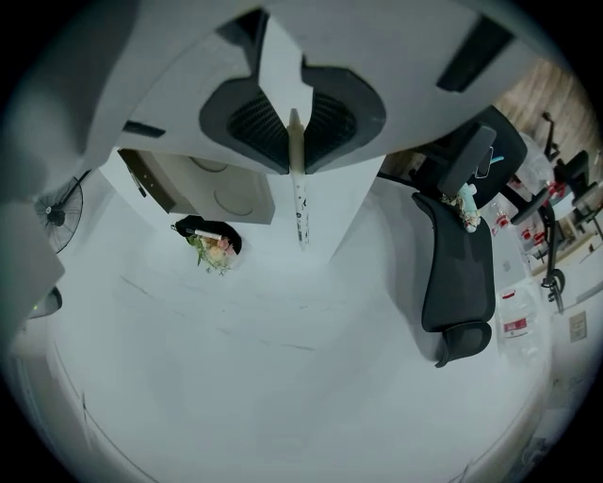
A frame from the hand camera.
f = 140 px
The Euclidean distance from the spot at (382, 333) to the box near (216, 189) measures 65 centimetres.
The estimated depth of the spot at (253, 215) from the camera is 28 centimetres.
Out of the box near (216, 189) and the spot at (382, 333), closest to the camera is the box near (216, 189).
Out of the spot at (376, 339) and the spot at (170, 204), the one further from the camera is the spot at (376, 339).
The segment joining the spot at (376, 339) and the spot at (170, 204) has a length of 82 centimetres.
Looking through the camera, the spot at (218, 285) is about 48 centimetres away.
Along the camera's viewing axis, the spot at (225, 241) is 45 centimetres out.
